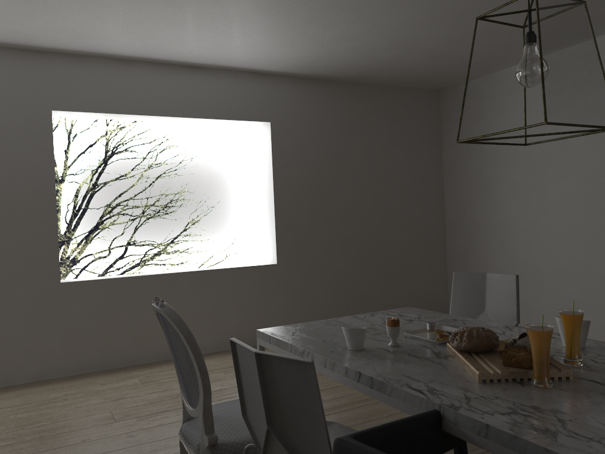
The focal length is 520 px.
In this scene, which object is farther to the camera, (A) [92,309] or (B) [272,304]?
(B) [272,304]

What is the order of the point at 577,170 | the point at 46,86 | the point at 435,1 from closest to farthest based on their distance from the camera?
the point at 435,1 → the point at 46,86 → the point at 577,170

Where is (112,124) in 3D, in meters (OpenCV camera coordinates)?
(-1.60, -0.86, 4.41)

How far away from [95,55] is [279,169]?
68.0 inches

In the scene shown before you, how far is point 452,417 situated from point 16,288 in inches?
134

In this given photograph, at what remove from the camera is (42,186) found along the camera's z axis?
12.4 ft

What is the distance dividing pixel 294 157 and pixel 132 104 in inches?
57.6

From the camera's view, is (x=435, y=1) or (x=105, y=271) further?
(x=105, y=271)

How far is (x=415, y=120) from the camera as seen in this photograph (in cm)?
543

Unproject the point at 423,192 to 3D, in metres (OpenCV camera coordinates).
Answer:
(1.27, -0.36, 5.47)

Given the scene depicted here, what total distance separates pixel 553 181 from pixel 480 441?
149 inches

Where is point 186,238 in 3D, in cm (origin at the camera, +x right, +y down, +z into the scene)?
(-104, 10, 470)

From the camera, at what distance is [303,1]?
10.3 feet

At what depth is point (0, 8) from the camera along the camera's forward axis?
305 centimetres

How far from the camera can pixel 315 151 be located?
486 cm

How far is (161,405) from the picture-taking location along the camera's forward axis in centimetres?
311

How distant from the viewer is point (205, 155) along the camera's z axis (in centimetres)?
479

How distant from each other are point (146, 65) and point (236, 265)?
6.27 feet

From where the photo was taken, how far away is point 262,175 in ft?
16.6

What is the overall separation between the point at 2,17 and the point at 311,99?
8.30 feet

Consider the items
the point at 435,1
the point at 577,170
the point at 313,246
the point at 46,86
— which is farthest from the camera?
the point at 313,246

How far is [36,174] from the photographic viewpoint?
149 inches

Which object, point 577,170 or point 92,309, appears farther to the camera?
point 577,170
